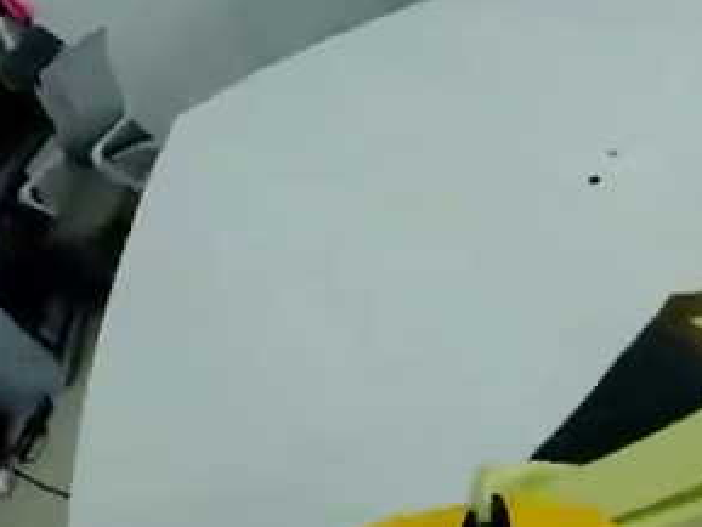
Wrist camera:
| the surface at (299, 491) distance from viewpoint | 31.0 centimetres |
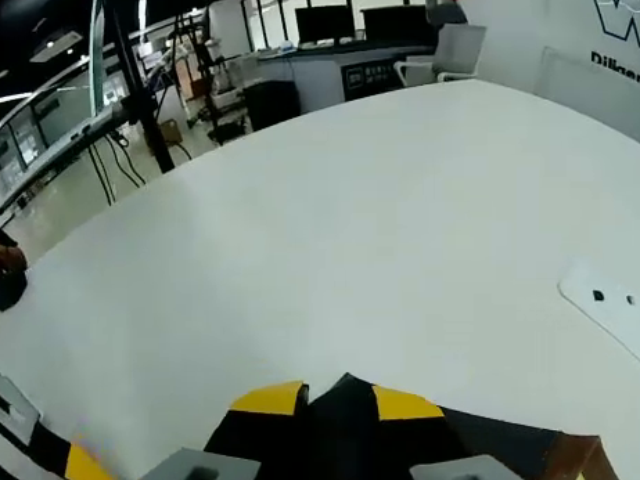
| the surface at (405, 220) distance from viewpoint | 21.9 centimetres |
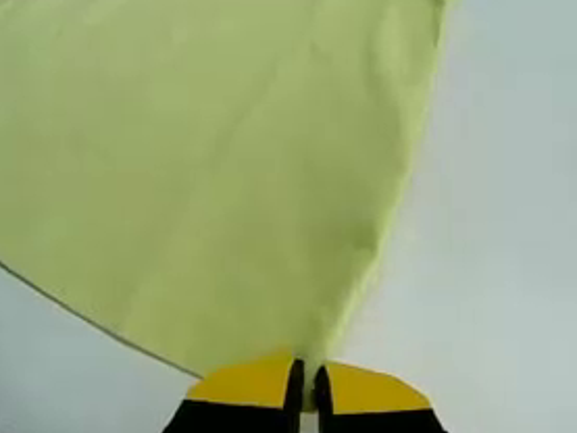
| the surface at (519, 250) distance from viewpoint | 13.8 centimetres |
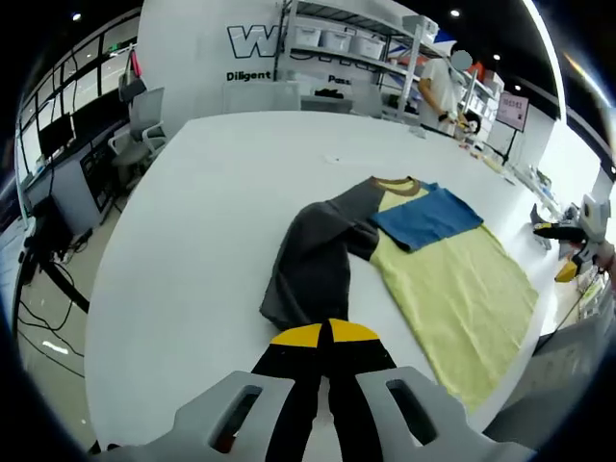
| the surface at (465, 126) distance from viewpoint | 118.4 centimetres |
